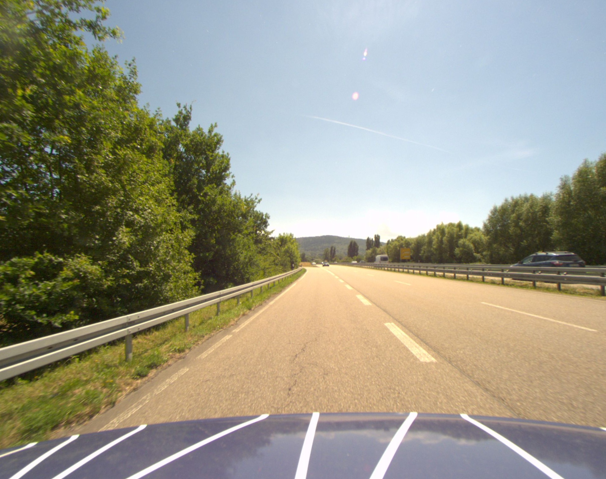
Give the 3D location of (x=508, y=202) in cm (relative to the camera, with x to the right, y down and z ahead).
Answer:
(3343, -584, 4620)

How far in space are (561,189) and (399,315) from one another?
3656 centimetres

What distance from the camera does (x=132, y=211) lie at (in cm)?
769

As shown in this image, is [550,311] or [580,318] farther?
[550,311]

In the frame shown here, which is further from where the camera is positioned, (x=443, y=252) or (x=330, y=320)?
(x=443, y=252)

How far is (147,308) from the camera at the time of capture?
7.35m

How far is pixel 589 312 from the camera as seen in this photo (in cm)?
780

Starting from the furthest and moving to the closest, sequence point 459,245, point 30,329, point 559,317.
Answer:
point 459,245, point 559,317, point 30,329

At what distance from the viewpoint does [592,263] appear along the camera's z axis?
1311cm

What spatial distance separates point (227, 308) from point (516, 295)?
12102mm

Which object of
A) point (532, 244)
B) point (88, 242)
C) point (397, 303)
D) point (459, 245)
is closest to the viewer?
point (88, 242)

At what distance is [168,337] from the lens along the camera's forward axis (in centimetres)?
661

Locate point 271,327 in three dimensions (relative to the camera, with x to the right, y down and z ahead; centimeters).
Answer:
(-83, 232, 739)

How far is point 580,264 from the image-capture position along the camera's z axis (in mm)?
13663

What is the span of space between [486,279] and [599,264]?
667 centimetres

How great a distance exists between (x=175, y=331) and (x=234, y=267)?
298 inches

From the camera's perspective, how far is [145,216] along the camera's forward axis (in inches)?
303

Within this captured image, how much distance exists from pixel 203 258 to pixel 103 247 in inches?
226

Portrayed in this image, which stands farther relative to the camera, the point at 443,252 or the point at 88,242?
the point at 443,252

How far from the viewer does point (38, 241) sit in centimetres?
732

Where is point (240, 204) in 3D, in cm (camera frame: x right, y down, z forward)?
(-299, -163, 1433)

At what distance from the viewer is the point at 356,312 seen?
9.03m

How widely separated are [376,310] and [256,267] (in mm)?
7491
